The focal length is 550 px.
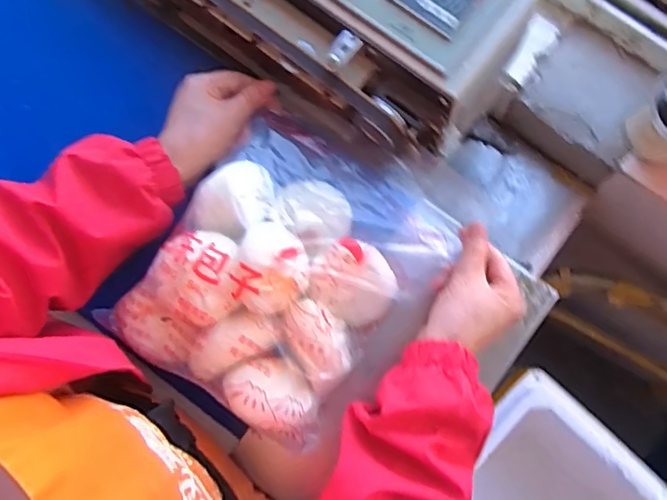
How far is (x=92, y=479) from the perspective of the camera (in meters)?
0.277

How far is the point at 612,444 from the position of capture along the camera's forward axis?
2.234ft

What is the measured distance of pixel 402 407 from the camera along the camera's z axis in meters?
0.385

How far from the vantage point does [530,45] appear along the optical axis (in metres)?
0.632

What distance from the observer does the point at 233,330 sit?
0.444m

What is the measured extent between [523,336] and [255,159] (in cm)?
29.6

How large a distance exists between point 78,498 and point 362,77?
14.44 inches

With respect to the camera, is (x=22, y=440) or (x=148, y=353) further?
(x=148, y=353)

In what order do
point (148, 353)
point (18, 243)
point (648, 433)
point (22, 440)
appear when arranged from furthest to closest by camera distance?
1. point (648, 433)
2. point (148, 353)
3. point (18, 243)
4. point (22, 440)

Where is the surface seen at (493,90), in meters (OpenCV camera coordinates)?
(0.193, -0.192, 0.654)

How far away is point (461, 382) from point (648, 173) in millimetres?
394

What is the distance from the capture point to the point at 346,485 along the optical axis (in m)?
0.373

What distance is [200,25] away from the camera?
0.619 metres

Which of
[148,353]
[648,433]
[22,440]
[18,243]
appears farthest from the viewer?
[648,433]

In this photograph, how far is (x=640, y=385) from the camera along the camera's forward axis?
3.292ft

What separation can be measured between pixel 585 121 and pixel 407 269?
323mm

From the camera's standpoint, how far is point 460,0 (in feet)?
1.474

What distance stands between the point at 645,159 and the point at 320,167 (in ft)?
1.282

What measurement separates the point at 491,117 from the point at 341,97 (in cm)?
30.1

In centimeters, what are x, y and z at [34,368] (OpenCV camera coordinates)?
(-15.7, 6.3, 30.5)

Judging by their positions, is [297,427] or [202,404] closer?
[297,427]

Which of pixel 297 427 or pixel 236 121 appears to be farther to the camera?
pixel 236 121

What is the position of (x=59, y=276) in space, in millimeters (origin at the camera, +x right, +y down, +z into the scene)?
(-210, 20, 444)
